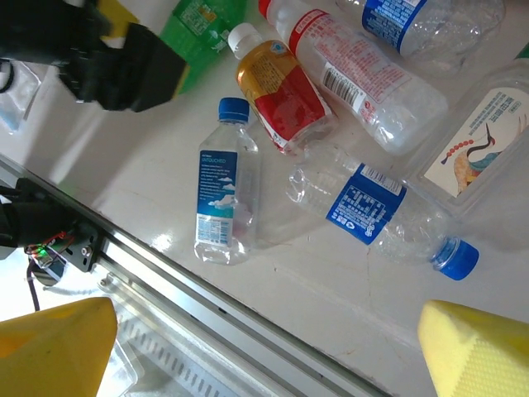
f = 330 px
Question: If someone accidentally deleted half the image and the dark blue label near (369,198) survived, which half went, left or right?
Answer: left

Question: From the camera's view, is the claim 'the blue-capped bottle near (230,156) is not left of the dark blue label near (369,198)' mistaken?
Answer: yes

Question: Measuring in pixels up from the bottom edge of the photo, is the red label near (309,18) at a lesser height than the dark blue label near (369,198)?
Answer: no

